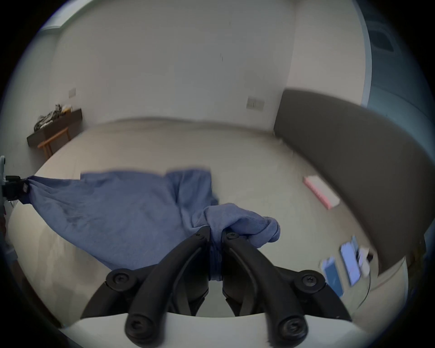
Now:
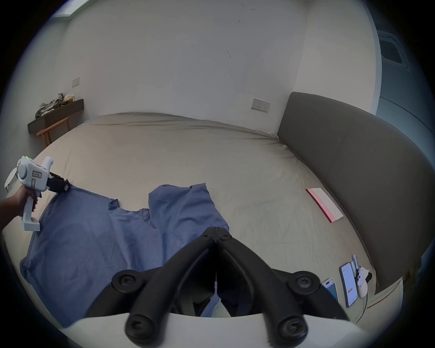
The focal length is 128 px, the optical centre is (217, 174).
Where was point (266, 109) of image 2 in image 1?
[260, 107]
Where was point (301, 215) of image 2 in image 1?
[298, 203]
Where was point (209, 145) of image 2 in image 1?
[209, 144]
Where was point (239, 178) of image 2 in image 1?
[238, 173]
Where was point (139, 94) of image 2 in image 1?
[137, 100]
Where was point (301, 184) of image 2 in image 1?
[297, 175]
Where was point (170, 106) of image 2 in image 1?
[168, 109]
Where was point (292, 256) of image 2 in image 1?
[291, 239]
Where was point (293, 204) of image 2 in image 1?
[290, 193]
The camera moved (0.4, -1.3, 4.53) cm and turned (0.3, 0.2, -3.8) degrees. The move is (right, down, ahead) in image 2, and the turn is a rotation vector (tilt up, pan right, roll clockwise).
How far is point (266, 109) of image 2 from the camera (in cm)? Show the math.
In image 1: (260, 107)
Lens distortion: too large to triangulate
Depth by eye: about 108.7 cm
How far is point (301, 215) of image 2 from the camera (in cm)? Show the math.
In image 1: (298, 203)
Lens distortion: too large to triangulate
Depth by eye: about 38.7 cm
